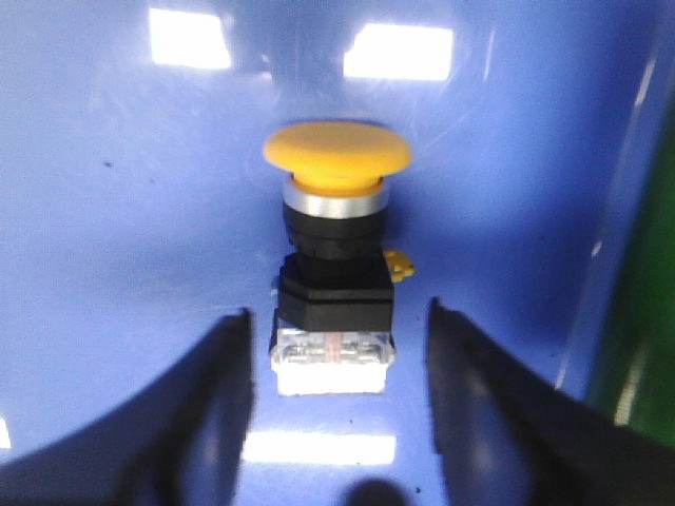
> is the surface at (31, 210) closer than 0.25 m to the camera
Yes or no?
Yes.
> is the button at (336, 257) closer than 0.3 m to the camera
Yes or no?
Yes.
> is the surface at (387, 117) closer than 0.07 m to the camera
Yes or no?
No.
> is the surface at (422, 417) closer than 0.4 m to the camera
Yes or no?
Yes.
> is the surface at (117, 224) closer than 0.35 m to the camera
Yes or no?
Yes.
